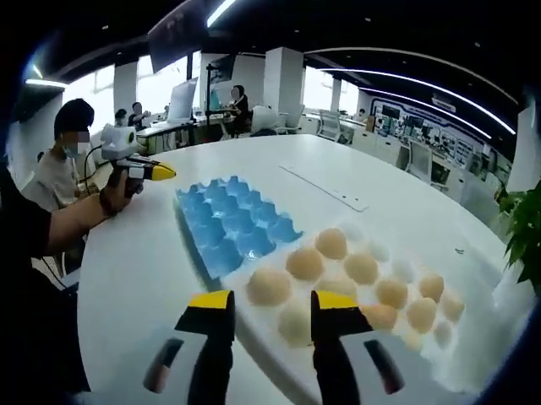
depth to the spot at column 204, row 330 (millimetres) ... 64
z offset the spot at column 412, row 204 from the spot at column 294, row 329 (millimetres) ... 288
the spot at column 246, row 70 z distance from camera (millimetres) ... 3662
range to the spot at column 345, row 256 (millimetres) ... 208
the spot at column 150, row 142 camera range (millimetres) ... 2244
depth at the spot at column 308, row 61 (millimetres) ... 3830
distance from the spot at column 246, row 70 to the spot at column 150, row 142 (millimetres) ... 3261
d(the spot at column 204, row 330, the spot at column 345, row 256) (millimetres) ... 190
